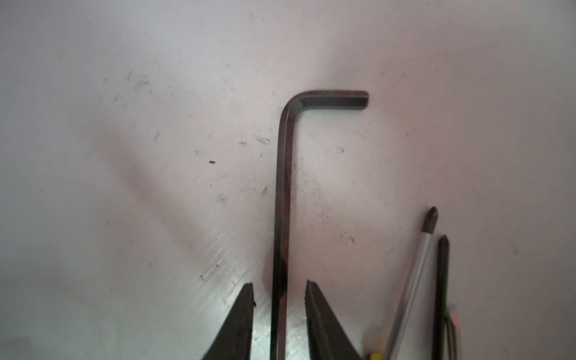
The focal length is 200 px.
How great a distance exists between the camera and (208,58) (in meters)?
0.12

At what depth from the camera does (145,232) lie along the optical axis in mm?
119

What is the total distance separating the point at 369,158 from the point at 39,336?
222mm

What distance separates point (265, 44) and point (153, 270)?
13.9 centimetres

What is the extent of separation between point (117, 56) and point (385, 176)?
174 mm

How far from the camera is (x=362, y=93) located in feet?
0.34

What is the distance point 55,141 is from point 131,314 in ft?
0.37

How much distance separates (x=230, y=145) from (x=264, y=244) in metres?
0.06

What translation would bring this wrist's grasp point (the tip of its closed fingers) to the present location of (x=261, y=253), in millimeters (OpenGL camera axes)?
(-7, 12, -17)

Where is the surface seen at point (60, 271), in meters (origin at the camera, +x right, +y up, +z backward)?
(-0.133, -0.053, -0.124)

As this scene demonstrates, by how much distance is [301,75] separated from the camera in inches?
4.46

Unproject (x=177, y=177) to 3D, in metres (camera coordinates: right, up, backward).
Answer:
(-0.058, 0.001, -0.118)

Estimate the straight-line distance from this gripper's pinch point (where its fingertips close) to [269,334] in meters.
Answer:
0.03

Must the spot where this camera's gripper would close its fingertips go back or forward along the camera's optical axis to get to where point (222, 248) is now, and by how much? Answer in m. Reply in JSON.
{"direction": "forward", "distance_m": 0.020}

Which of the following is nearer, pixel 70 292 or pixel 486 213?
pixel 486 213

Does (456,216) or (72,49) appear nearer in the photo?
(456,216)

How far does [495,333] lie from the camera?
99 mm

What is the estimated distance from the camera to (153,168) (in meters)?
0.12

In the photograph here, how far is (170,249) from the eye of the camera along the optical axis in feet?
0.38

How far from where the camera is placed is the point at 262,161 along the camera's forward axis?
0.373 ft

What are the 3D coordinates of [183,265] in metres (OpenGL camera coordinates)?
(-0.054, -0.047, -0.116)

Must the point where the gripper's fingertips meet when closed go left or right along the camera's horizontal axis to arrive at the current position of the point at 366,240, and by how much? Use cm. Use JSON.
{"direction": "right", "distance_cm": 4.9}

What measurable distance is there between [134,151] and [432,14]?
18.3 cm

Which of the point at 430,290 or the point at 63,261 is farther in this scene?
the point at 63,261

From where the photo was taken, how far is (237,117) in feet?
0.38
